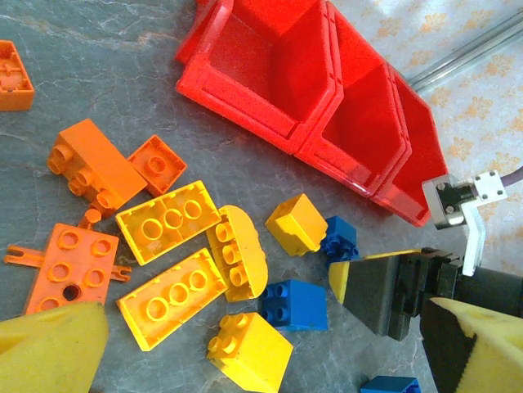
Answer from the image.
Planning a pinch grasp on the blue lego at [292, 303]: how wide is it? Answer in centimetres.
3.4 cm
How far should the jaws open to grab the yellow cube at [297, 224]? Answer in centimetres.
4.2 cm
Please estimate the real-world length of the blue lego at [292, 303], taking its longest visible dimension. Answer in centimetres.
4.9 cm
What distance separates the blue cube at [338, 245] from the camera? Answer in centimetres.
30.2 cm
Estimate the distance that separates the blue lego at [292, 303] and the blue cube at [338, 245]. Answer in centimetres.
9.6 cm
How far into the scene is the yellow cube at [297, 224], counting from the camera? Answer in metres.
0.261 m
